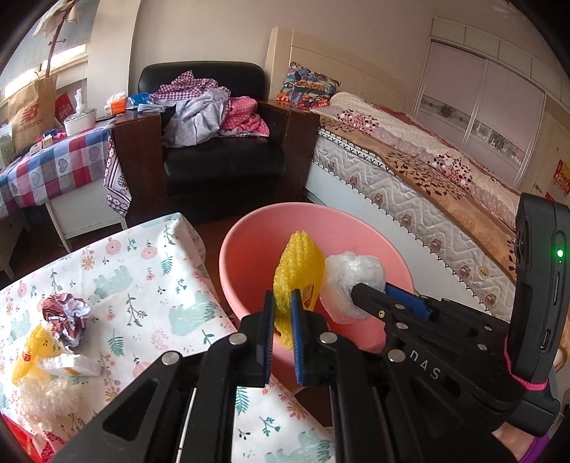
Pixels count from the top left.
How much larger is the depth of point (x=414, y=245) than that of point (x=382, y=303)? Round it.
62 cm more distance.
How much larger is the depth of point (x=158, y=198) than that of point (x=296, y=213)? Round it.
46 cm more distance.
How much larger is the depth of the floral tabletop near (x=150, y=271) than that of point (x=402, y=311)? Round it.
11 cm more distance.
